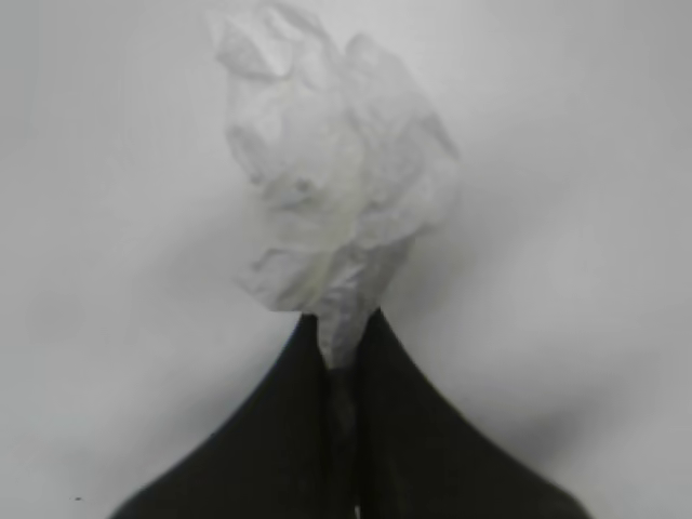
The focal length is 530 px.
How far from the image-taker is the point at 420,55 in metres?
0.129

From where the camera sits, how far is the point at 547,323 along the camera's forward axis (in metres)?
0.149

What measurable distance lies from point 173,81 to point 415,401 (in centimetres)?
9.9

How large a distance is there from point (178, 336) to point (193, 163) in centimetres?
5.0

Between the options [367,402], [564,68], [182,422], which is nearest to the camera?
[367,402]

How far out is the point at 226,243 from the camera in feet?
0.469

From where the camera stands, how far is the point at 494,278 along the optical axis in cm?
14.7

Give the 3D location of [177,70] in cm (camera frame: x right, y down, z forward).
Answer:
(-4.2, -4.2, 13.3)

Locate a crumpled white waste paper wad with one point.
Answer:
(331, 183)

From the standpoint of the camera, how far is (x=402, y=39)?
0.128 metres

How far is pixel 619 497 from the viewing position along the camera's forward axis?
0.511ft

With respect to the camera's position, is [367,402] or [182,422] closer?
[367,402]

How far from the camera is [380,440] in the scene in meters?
0.070

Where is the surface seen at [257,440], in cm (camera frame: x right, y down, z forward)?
(-1.2, 2.7, 7.1)

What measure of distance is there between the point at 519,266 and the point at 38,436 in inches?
5.99

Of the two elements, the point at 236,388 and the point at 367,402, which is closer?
the point at 367,402

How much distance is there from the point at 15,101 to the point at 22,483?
118 millimetres

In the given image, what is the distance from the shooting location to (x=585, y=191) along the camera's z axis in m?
0.140
